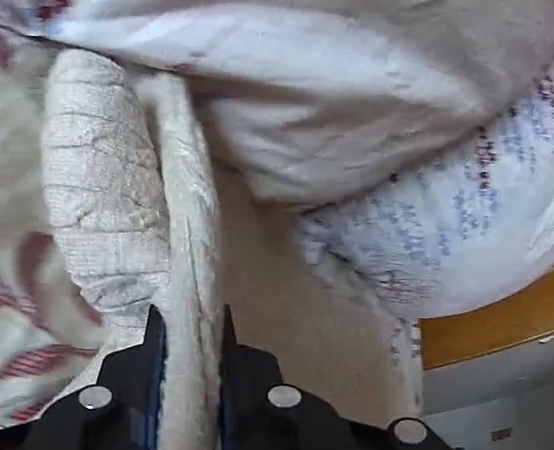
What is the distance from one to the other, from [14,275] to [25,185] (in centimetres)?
3.7

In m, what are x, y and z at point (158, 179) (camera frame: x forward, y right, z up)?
(0.136, -0.040, 0.016)

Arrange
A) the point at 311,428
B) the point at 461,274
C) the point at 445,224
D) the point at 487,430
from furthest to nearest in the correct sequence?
the point at 487,430 → the point at 461,274 → the point at 445,224 → the point at 311,428

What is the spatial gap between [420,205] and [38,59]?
31.4cm

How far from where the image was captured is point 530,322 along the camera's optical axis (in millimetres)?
1650

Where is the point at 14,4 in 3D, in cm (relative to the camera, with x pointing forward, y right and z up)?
(12.9, -10.5, 9.5)

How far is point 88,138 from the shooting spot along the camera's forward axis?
0.407 feet

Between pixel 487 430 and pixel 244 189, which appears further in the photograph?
pixel 487 430

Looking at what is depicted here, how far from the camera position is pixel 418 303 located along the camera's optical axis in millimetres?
505

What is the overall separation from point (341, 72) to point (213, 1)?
6.5 cm

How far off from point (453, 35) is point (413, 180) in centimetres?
17.6

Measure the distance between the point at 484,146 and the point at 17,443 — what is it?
0.364m

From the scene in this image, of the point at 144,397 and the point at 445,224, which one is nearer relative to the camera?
the point at 144,397

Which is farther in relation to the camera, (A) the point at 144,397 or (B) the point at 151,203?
(B) the point at 151,203

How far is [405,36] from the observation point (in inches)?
6.52

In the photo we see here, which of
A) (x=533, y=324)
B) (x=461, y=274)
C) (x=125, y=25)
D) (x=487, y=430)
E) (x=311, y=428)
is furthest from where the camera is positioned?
(x=487, y=430)

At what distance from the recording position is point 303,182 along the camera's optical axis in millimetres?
244

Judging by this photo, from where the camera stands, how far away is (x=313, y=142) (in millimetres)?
215

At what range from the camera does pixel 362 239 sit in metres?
0.380

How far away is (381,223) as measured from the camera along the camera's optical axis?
1.199 ft

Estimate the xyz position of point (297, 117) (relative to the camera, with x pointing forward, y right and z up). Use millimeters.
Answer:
(193, 11, 51)

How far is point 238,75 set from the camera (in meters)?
0.163

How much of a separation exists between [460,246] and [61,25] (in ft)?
1.279
